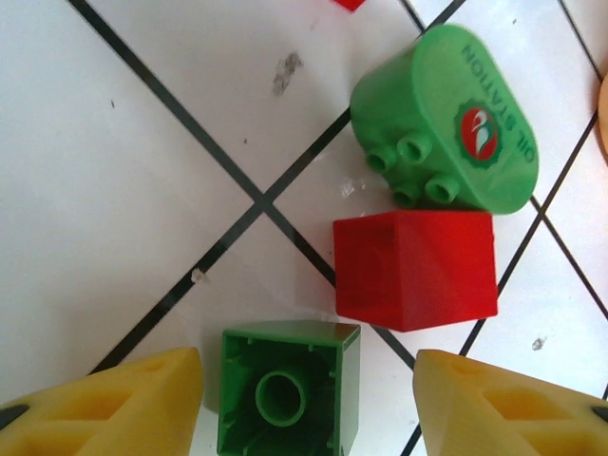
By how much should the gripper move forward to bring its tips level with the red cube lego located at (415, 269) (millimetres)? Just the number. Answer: 15
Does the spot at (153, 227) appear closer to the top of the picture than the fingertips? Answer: yes
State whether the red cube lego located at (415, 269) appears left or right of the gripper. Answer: right
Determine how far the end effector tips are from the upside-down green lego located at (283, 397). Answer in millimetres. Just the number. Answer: 9
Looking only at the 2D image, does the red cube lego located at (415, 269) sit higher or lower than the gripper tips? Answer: higher
